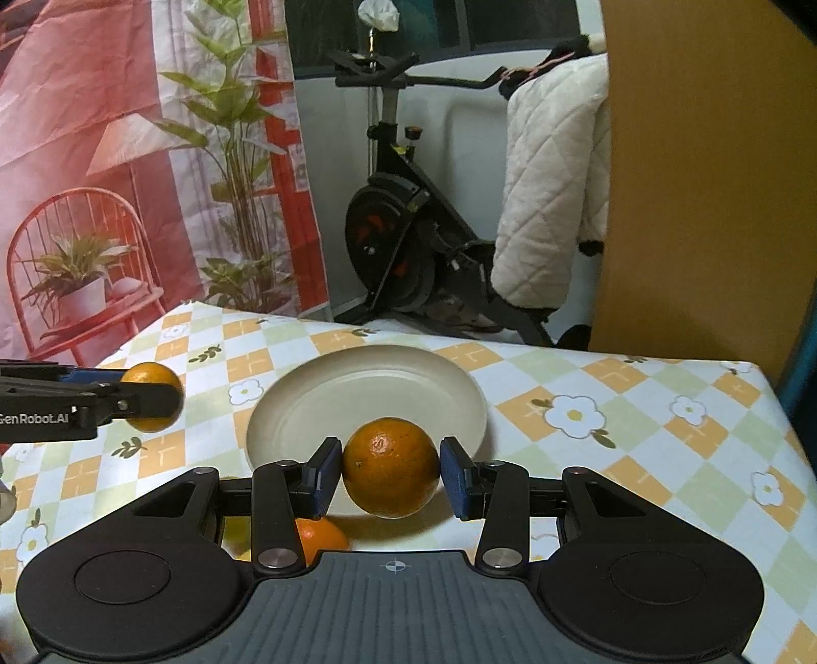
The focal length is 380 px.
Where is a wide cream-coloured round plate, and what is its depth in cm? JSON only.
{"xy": [347, 388], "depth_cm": 35.8}
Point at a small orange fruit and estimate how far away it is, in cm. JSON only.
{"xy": [389, 457], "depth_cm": 12.8}
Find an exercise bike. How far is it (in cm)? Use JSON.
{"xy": [409, 245], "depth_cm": 119.3}
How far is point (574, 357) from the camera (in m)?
0.375
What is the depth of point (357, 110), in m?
1.325
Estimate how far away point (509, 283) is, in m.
0.715
